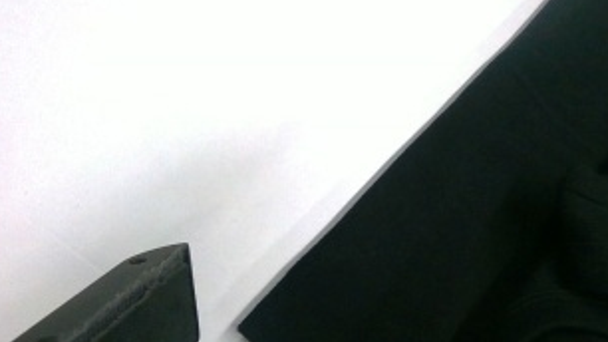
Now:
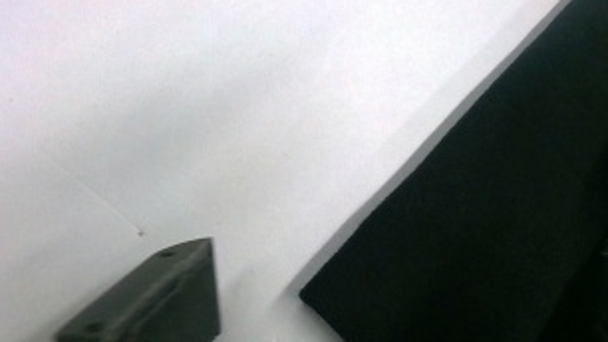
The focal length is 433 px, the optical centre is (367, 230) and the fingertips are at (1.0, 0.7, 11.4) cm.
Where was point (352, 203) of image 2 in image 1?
[286, 255]
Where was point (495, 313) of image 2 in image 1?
[402, 338]
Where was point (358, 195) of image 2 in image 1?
[291, 248]
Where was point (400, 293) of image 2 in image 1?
[320, 325]
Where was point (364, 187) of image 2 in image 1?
[297, 241]
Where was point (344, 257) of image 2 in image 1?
[276, 298]
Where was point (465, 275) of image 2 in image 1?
[376, 308]
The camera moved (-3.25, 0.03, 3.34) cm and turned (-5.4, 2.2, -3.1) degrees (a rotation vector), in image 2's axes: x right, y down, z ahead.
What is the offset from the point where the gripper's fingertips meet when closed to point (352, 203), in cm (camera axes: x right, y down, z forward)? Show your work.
Same point in image 1: (286, 255)
Lens distortion: small
Without the rotation = (286, 255) rotated by (5.4, -2.2, 3.1) degrees = (269, 209)
Shift in x = 269 - 352 = -83 px
Pixels from centre = 269 - 367 = -98 px
Depth = (focal length * move right - pixels from centre * move ahead) / shift = (433 * (-3.25) - (-98) * 3.34) / (-83) = (-1407.25 - (-327.32)) / (-83) = -1079.93 / (-83) = 13.0 cm
Right of the camera = (x - centre x) * depth / focal length = (352 - 367) * 13.0 / 433 = -0.5 cm
Down from the camera = (y - centre y) * depth / focal length = (203 - 230) * 13.0 / 433 = -0.8 cm
Offset = (right, down, depth) - fingertips = (-0.5, -0.8, 13.0) - (1.0, 0.7, 11.4) = (-1.5, -1.5, 1.6) cm
Between the fingers? no
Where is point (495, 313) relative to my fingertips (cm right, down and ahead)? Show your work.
Same point in image 1: (402, 338)
Lens distortion: small
Without the rotation = (402, 338) rotated by (5.4, -2.2, 3.1) degrees = (380, 297)
Shift in x = 380 - 495 = -115 px
Pixels from centre = 380 - 367 = 13 px
Depth = (focal length * move right - pixels from centre * move ahead) / shift = (433 * (-3.25) - 13 * 3.34) / (-115) = (-1407.25 - 43.42) / (-115) = -1450.67 / (-115) = 12.6 cm
Right of the camera = (x - centre x) * depth / focal length = (495 - 367) * 12.6 / 433 = 3.7 cm
Down from the camera = (y - centre y) * depth / focal length = (313 - 230) * 12.6 / 433 = 2.4 cm
Offset = (right, down, depth) - fingertips = (3.7, 2.4, 12.6) - (1.0, 0.7, 11.4) = (2.7, 1.7, 1.2) cm
Between the fingers? no
